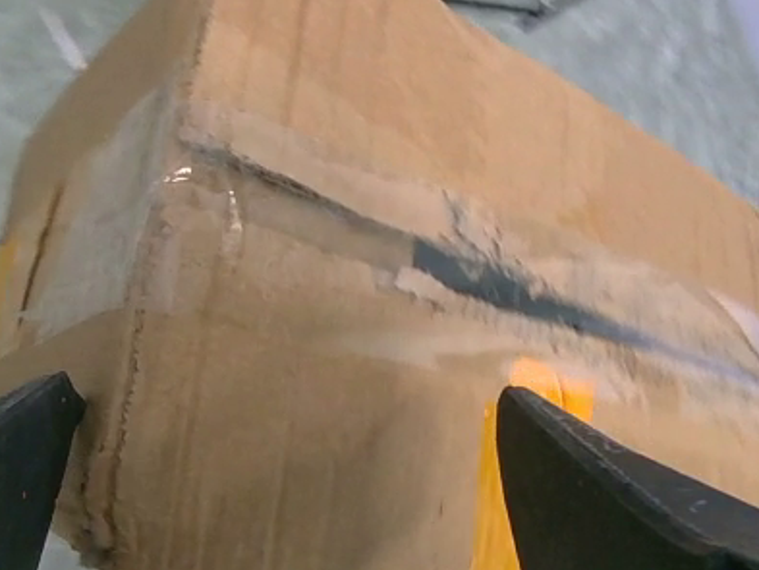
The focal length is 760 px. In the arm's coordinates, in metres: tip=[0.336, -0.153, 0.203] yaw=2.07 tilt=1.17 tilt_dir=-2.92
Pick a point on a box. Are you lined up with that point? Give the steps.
Box: at (308, 209)
Where the gripper would land if lowered vertically: (265, 402)
Offset right in the image ~ 0.009 m
Offset up in the image ~ 0.043 m
Image right, in the arm's axes = (cos(yaw), sin(yaw)) = (cos(2.07), sin(2.07)) = (-0.479, 0.878)
Image up, in the arm's axes = (-sin(yaw), cos(yaw)) = (-0.878, -0.479)
Move = offset right * image right + offset up * image up = 0.009 * (-0.479, 0.878) + 0.043 * (-0.878, -0.479) = (-0.042, -0.013) m
Goal = tip + move = (0.336, -0.153) + (-0.042, -0.013) = (0.294, -0.166) m
Distance to move = sqrt((-0.042)**2 + (-0.013)**2) = 0.044 m
Lined up (within 0.02 m)? 0.044 >= 0.02, so no
